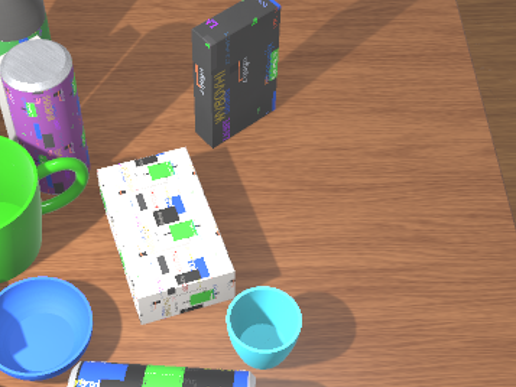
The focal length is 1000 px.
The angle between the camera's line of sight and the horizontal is 54°.
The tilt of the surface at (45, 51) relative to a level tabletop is 0°.
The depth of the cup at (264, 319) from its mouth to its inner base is 38 millimetres.
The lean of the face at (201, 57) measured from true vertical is 0°.
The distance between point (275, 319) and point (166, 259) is 91 millimetres.
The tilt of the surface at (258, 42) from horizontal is 90°.
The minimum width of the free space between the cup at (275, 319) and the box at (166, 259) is 19 millimetres.
